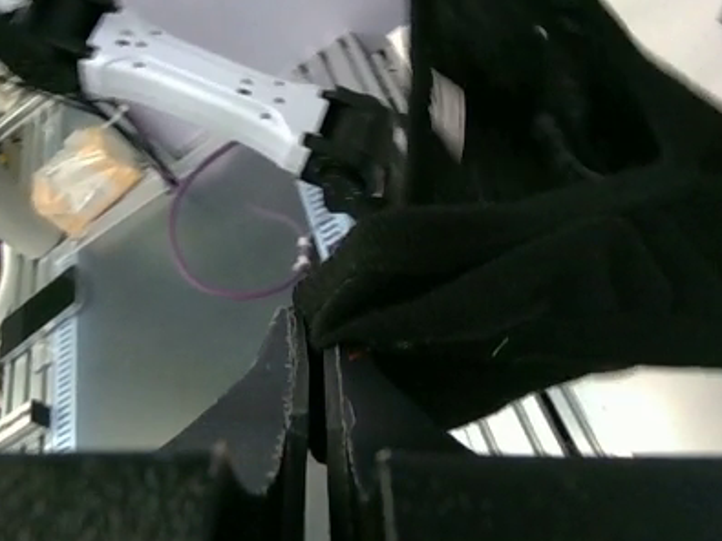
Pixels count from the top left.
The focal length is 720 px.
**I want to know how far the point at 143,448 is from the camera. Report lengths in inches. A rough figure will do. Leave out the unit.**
28

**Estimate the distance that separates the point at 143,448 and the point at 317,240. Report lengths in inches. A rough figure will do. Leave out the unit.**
11

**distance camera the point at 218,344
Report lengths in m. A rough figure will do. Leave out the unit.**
0.74

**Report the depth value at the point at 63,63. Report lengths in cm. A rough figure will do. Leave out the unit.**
53

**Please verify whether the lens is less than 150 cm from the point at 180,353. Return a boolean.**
true

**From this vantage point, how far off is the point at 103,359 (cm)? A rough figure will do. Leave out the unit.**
82

